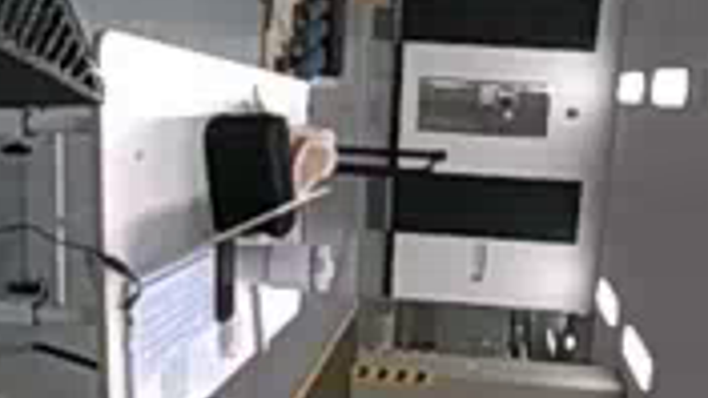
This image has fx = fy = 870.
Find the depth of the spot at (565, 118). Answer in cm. about 1004.2 centimeters
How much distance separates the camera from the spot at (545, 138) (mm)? about 10101 millimeters
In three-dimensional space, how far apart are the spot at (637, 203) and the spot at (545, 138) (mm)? about 2079 millimeters
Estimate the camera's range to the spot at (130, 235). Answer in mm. about 1203 millimeters
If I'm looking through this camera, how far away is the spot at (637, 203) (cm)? about 821.5 centimeters
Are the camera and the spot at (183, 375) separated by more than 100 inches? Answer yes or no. no
